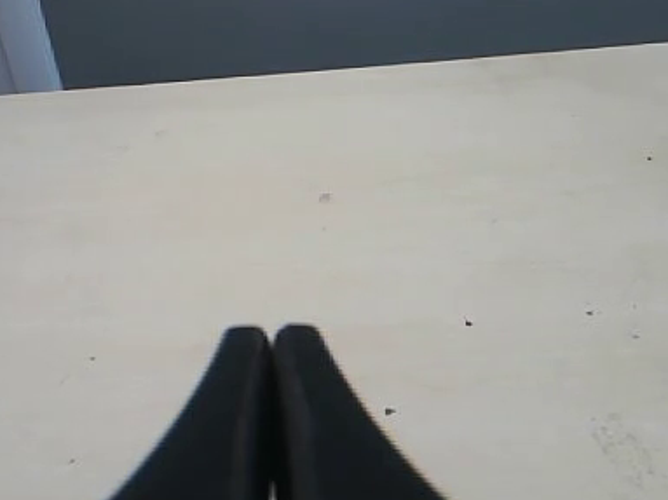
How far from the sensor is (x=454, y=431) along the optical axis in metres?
0.374

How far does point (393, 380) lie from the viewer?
39.9 centimetres

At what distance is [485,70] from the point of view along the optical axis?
677 mm

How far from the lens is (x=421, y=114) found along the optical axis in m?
0.619

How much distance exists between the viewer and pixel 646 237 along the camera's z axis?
0.477 meters

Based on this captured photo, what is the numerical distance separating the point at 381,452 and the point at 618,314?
366 mm

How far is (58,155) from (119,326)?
0.216 m

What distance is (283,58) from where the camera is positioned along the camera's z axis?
99.4cm

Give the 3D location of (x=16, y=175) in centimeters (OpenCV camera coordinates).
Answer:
(-22.4, -5.2, 58.8)

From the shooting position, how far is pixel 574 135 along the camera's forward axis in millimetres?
580

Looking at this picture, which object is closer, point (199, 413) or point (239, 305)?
point (199, 413)

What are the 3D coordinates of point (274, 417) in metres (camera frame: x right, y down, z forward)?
(-0.007, 0.018, 0.097)

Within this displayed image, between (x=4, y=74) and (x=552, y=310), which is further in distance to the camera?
(x=4, y=74)

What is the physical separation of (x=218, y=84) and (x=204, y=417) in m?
0.630

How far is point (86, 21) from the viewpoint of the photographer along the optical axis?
955mm

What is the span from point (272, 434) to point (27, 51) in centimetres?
98.6

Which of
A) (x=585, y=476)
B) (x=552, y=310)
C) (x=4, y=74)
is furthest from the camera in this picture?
(x=4, y=74)

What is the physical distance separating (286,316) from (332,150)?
177mm

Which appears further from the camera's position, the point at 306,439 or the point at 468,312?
the point at 468,312

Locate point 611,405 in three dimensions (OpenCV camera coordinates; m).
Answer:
(0.115, 0.063, 0.381)

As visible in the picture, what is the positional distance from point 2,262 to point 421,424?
27.0 centimetres

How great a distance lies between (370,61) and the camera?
100.1 cm

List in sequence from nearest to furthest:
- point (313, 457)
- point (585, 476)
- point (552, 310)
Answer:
point (313, 457) → point (585, 476) → point (552, 310)
